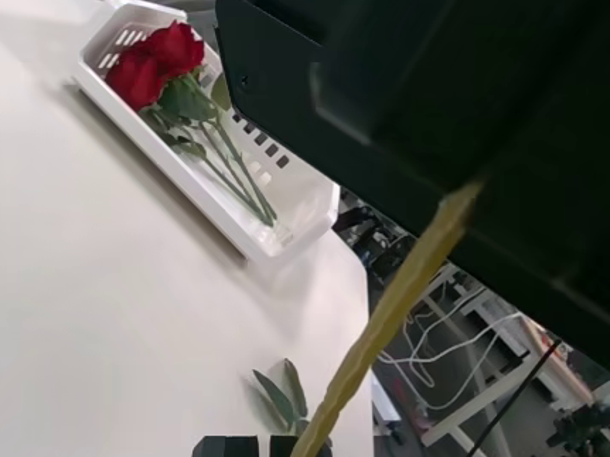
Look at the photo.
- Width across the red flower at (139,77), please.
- Best guess: 62 mm.
